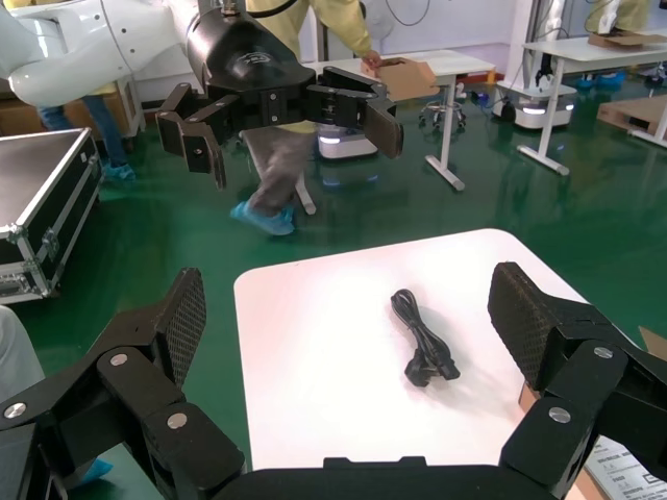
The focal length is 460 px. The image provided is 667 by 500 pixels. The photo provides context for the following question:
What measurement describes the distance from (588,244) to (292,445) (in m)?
2.250

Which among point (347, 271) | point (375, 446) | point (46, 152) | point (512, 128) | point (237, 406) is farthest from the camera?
point (512, 128)

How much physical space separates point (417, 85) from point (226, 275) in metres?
1.399

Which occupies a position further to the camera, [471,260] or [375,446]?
[471,260]

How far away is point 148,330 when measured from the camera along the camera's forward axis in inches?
4.30

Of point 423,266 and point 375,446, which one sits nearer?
point 375,446

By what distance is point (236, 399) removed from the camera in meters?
1.586

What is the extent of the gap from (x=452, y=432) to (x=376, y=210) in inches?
86.08

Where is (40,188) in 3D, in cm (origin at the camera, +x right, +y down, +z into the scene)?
(-131.8, -27.9, 198.6)

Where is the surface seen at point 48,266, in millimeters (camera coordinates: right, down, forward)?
(-1214, 69, 1881)

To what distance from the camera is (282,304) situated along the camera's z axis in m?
0.832

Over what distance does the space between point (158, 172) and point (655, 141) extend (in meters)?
3.693

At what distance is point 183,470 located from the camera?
0.071 meters

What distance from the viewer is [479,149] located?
350.1 cm

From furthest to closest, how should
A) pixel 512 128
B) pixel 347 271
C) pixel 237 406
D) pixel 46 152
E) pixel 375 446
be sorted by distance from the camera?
pixel 512 128 → pixel 46 152 → pixel 237 406 → pixel 347 271 → pixel 375 446

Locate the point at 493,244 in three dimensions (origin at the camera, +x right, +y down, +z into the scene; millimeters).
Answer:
(345, -12, 994)

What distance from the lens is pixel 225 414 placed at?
60.41 inches

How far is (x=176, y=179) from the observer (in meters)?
3.145

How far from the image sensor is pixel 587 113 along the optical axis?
4.134m

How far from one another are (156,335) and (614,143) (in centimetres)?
414.0

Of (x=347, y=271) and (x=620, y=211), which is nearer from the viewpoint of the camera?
(x=347, y=271)

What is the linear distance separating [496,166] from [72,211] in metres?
2.671

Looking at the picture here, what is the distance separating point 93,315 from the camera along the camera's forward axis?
1963 mm
